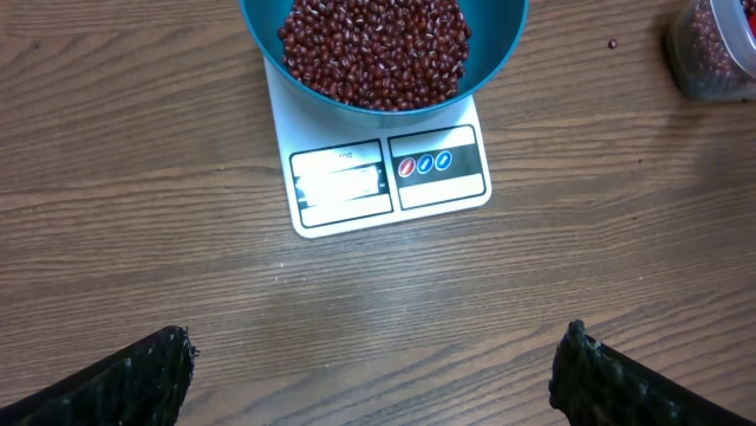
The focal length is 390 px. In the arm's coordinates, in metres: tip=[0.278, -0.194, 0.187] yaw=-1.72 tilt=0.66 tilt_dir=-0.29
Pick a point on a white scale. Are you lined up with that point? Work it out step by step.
White scale: pixel (371, 178)
Spot straight below the gripper: (348, 309)
Error right in the image ≈ 0.014 m
Error up in the image ≈ 0.095 m
Image right, in the arm's axes = (cos(yaw), sin(yaw)) = (cos(-1.72), sin(-1.72)) = (-0.149, -0.989)
Image up, in the arm's axes = (-sin(yaw), cos(yaw)) = (0.989, -0.149)
Move = error right × image right + error up × image up = 0.014 × (-0.149, -0.989) + 0.095 × (0.989, -0.149) = (0.092, -0.028) m
New position = tip + move = (0.278, -0.194) + (0.092, -0.028) = (0.370, -0.222) m
Length of the move = √(0.092² + (-0.028)²) = 0.096 m
Lined up (within 0.02 m)? 0.096 ≥ 0.02, so no
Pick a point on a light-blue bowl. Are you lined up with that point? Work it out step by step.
Light-blue bowl: pixel (497, 17)
Spot straight below the gripper: (348, 309)
Error right in the image ≈ 0.089 m
Error up in the image ≈ 0.187 m
Image right, in the arm's axes = (cos(yaw), sin(yaw)) = (cos(-1.72), sin(-1.72)) = (-0.149, -0.989)
Image up, in the arm's axes = (-sin(yaw), cos(yaw)) = (0.989, -0.149)
Move = error right × image right + error up × image up = 0.089 × (-0.149, -0.989) + 0.187 × (0.989, -0.149) = (0.172, -0.116) m
New position = tip + move = (0.278, -0.194) + (0.172, -0.116) = (0.450, -0.310) m
Length of the move = √(0.172² + (-0.116)²) = 0.207 m
Lined up (within 0.02 m)? 0.207 ≥ 0.02, so no
